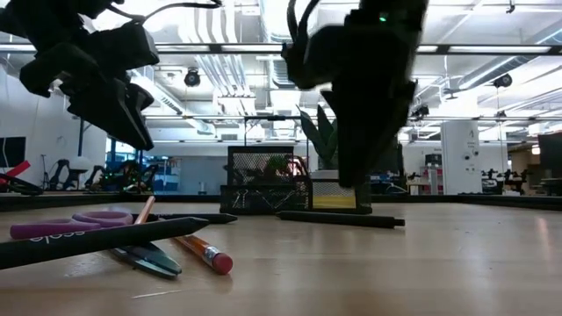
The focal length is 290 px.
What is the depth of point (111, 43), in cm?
31.9
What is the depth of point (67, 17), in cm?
32.3
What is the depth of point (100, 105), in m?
0.316
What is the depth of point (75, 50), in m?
0.249
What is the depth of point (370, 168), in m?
0.264
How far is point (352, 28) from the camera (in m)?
0.167
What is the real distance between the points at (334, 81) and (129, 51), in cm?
23.4
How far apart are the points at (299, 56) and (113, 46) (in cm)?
21.9
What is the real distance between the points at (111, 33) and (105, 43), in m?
0.013
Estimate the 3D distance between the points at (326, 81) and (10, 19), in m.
0.362
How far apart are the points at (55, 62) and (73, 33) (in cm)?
9.5
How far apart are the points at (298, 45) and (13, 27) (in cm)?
34.6
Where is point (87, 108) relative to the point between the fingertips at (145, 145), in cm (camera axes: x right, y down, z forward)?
-4.6, -3.8, -3.4
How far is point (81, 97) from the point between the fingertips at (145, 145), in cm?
7.9
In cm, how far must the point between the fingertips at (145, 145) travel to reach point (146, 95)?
10.0
